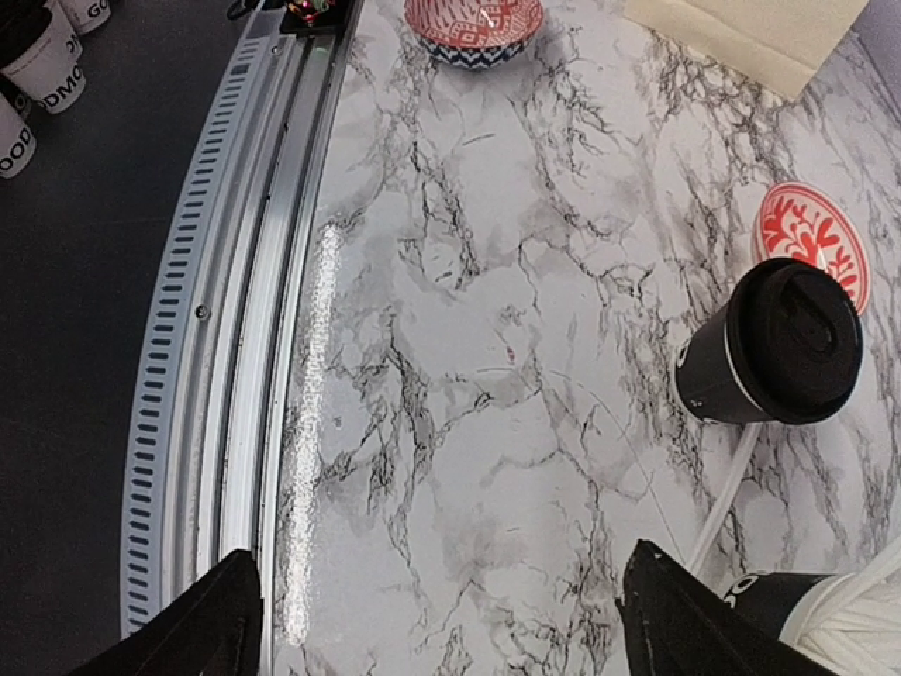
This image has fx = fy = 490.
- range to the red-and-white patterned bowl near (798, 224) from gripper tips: 15.4in
